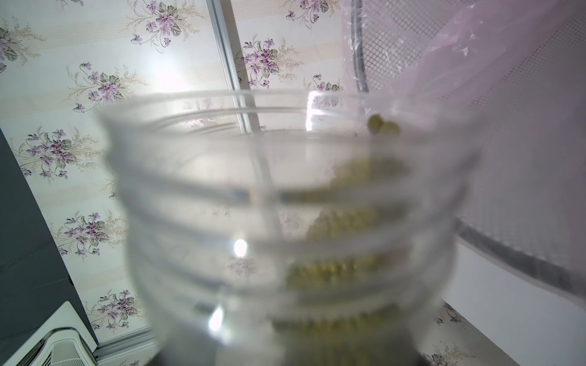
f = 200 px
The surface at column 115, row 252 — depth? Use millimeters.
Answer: 583 millimeters.
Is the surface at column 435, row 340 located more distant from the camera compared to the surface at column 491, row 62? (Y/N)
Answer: Y.
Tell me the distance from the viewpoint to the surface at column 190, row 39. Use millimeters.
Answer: 521 millimeters.
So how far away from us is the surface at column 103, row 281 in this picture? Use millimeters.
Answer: 586 millimeters.
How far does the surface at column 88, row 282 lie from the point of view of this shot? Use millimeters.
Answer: 580 millimeters.
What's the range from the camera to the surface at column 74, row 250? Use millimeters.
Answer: 562 millimeters.
